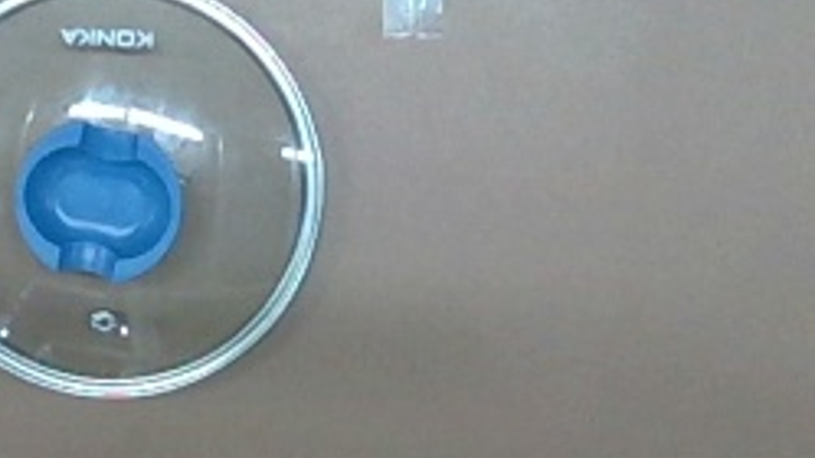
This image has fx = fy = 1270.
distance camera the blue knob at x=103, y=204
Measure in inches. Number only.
18.4
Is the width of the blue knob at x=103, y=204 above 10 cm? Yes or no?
no
